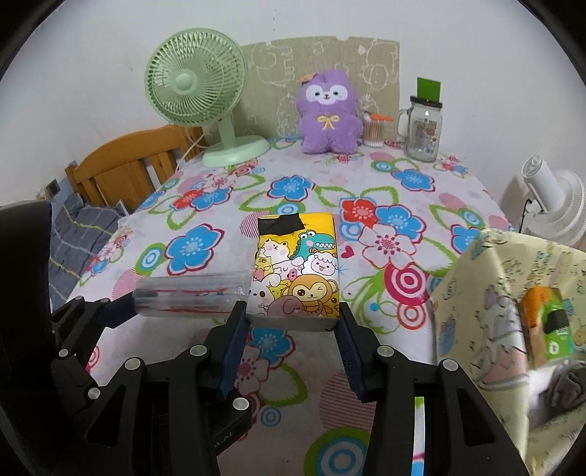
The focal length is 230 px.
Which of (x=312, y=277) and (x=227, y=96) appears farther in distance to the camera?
(x=227, y=96)

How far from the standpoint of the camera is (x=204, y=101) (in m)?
0.32

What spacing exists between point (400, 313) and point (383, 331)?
0.03 m

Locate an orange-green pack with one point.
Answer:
(549, 326)

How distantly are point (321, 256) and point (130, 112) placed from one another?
85.8cm

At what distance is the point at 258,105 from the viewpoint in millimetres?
510

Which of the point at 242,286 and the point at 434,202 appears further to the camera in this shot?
the point at 434,202

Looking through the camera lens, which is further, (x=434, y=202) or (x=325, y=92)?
(x=325, y=92)

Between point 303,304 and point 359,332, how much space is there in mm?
31

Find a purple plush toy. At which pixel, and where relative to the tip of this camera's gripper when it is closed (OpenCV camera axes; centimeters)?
(328,117), offset (7.4, -30.7, 26.9)

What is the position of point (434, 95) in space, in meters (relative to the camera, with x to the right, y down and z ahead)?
(0.281, -0.305, 0.296)

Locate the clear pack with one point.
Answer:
[187,297]

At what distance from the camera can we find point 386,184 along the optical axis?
33.4 cm

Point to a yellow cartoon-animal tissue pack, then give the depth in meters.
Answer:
[297, 271], 0.121 meters

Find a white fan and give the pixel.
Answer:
(553, 205)

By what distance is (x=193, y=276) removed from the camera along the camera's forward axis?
14.9 cm

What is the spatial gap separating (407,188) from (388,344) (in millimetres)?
265

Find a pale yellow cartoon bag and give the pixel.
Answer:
(490,293)

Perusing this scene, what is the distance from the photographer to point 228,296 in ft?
0.44

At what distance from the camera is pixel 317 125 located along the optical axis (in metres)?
0.41

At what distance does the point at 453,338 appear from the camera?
0.378 ft

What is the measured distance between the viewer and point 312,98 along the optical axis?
0.40 meters

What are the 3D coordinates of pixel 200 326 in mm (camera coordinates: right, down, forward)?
(-85, 71, 193)
